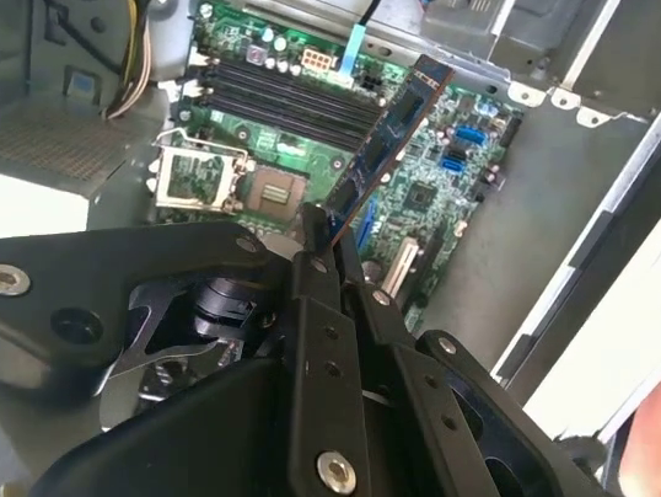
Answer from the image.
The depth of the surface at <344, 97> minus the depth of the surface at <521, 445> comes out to 25 centimeters.
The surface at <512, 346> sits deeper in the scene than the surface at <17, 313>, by 21 centimeters.
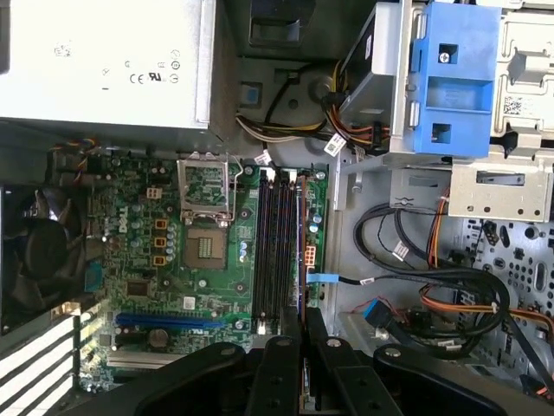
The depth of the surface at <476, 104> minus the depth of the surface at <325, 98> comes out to -10 centimeters.
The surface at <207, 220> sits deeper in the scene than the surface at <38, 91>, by 15 centimeters.
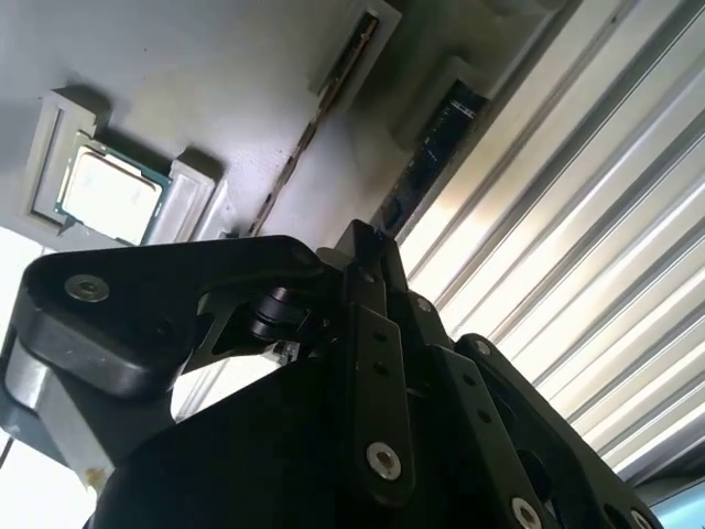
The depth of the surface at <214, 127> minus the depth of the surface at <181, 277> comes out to 8 centimeters.
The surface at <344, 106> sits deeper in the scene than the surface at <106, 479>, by 10 centimeters.
